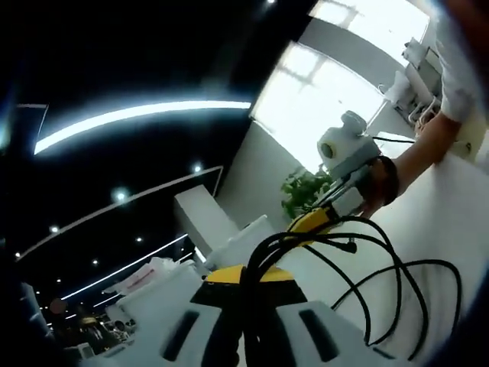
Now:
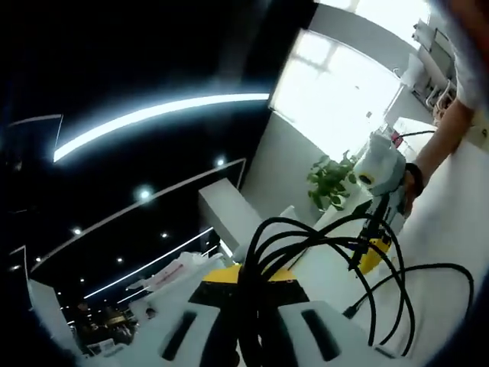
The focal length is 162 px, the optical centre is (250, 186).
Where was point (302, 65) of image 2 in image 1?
[287, 77]
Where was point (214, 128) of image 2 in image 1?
[194, 133]
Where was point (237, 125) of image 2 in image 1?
[217, 132]
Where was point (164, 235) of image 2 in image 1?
[139, 239]
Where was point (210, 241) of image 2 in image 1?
[185, 247]
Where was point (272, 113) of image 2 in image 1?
[252, 122]
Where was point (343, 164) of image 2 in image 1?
[318, 175]
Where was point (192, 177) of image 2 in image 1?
[169, 182]
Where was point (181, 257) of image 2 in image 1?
[152, 262]
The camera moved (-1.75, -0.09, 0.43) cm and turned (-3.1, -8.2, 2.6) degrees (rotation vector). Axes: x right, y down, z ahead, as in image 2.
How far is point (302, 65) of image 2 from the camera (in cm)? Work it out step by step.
Same point in image 1: (287, 77)
Lens distortion: too large to triangulate
Estimated depth ≈ 202.2 cm
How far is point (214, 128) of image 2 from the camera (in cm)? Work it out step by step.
Same point in image 1: (194, 133)
Lens distortion: small
Corrected for the turn = (194, 133) rotated by (3.1, 8.2, -2.6) degrees = (216, 127)
Disparity in x = 216 − 214 = 2 px, too small to triangulate
Estimated depth ≈ 264.6 cm
